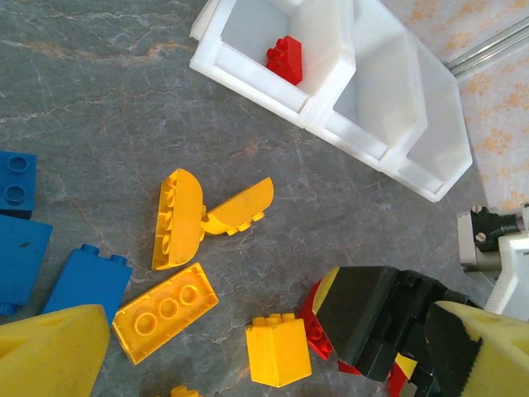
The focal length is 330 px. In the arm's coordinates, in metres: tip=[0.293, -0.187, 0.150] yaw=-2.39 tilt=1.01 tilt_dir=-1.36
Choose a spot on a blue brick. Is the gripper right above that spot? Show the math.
Blue brick: pixel (92, 279)
Spot straight below the gripper: (128, 322)
Gap right in the picture ≈ -0.027 m
Gap up in the picture ≈ 0.021 m
Picture right, in the arm's axes = (cos(yaw), sin(yaw)) = (cos(-2.39), sin(-2.39)) = (-0.731, -0.683)
Picture up, in the arm's axes = (-sin(yaw), cos(yaw)) = (0.683, -0.731)
Move = gap right · picture right + gap up · picture up = -0.027 · (-0.731, -0.683) + 0.021 · (0.683, -0.731) = (0.034, 0.003) m
New position = tip + move = (0.293, -0.187) + (0.034, 0.003) = (0.327, -0.184) m
Distance to move = √(0.034² + 0.003²) = 0.034 m
Lined up (within 0.02 m)? 0.034 ≥ 0.02, so no
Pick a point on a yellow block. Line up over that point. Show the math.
Yellow block: pixel (276, 338)
Spot straight below the gripper: (128, 322)
Gap right in the picture ≈ 0.094 m
Gap up in the picture ≈ -0.010 m
Picture right, in the arm's axes = (cos(yaw), sin(yaw)) = (cos(-2.39), sin(-2.39)) = (-0.731, -0.683)
Picture up, in the arm's axes = (-sin(yaw), cos(yaw)) = (0.683, -0.731)
Move = gap right · picture right + gap up · picture up = 0.094 · (-0.731, -0.683) + (-0.010) · (0.683, -0.731) = (-0.076, -0.057) m
New position = tip + move = (0.293, -0.187) + (-0.076, -0.057) = (0.217, -0.244) m
Distance to move = √((-0.076)² + (-0.057)²) = 0.095 m
Lined up already (within 0.02 m)? 0.095 ≥ 0.02, so no
